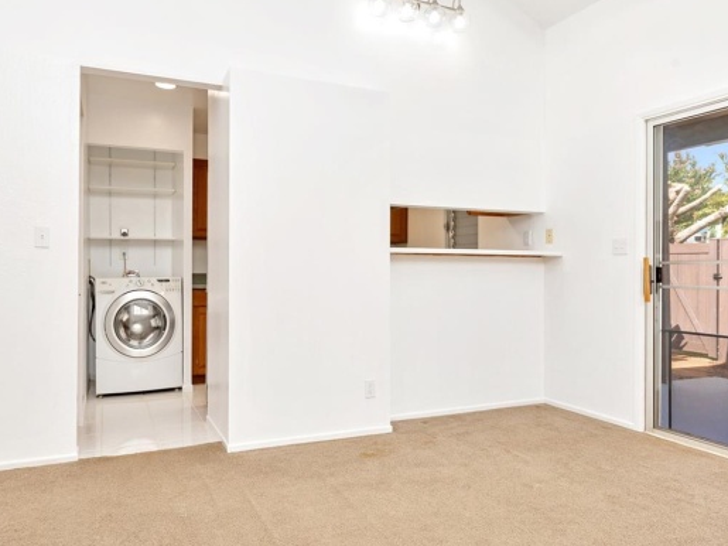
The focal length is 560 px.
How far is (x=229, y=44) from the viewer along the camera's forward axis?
3343 mm

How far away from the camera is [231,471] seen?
2808 mm

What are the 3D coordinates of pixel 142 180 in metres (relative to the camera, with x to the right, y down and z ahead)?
(-2.08, -0.87, 5.08)

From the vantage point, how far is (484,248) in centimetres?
486

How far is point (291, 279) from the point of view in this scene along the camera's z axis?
327 centimetres

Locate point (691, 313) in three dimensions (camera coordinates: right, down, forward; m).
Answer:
(1.97, 0.24, 3.55)

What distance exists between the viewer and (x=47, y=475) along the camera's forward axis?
8.82 feet

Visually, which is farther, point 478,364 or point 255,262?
point 478,364

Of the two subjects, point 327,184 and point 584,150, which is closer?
point 327,184

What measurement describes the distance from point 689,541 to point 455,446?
1298mm

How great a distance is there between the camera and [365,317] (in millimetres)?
3495

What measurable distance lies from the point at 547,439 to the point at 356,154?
6.83 ft

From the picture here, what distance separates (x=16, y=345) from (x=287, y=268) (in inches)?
58.3

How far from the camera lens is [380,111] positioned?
139 inches

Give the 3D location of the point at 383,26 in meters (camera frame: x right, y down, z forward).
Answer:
(0.12, -1.69, 3.82)

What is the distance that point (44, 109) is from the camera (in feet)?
9.24

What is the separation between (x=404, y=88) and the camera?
389 centimetres

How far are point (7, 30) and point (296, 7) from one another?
166cm

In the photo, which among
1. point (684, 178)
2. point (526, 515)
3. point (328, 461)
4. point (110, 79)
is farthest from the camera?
point (110, 79)

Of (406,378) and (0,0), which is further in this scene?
(406,378)

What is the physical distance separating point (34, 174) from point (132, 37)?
970 millimetres

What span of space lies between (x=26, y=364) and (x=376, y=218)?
6.95ft

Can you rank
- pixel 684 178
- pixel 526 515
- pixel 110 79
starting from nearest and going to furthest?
pixel 526 515 → pixel 684 178 → pixel 110 79
